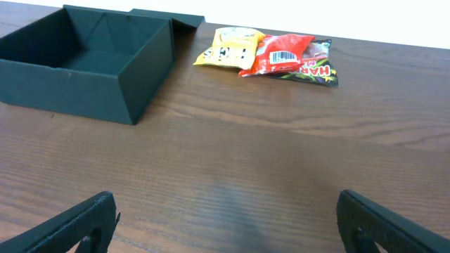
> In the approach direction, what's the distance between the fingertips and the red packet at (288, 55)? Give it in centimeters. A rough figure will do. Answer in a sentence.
The forward offset of the red packet at (288, 55) from the gripper's fingertips along the tool axis is 32 cm.
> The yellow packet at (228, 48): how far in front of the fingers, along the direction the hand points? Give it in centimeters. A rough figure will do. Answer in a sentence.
The axial distance from the jaws to the yellow packet at (228, 48) is 36 cm.
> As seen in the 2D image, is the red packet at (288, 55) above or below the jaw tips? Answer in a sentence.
The red packet at (288, 55) appears above the jaw tips in the 2D image.
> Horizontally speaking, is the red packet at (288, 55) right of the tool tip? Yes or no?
Yes
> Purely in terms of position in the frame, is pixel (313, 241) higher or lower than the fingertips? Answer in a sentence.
In the frame, pixel (313, 241) appears lower than the fingertips.
